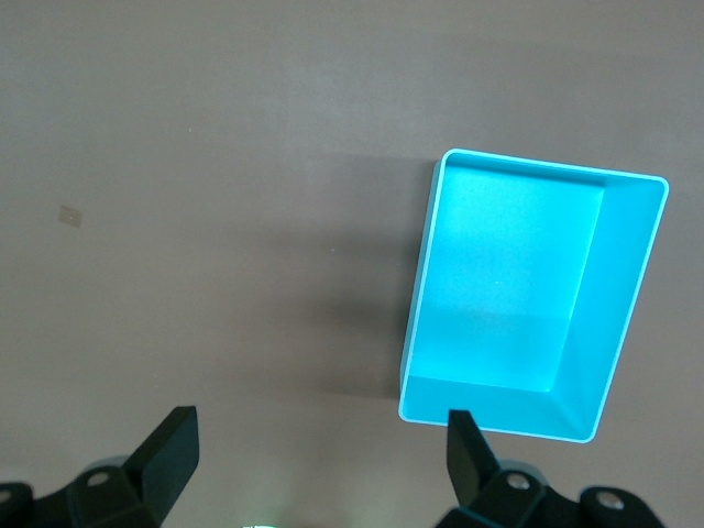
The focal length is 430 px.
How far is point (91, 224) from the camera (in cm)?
56.3
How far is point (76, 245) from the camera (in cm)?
57.1
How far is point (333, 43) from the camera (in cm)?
50.5
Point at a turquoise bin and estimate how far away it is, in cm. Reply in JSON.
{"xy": [536, 246], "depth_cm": 55.7}
